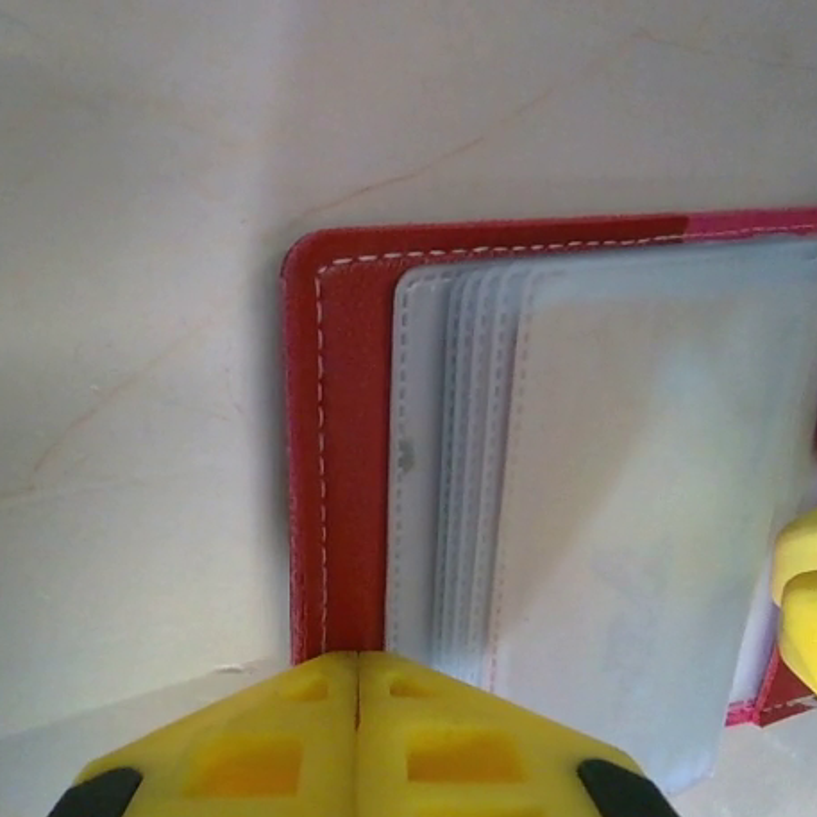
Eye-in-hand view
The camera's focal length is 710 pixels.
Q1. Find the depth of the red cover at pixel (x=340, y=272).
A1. about 3.1 inches

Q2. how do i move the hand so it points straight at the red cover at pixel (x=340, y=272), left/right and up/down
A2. 0.1 inches left / 2.1 inches up

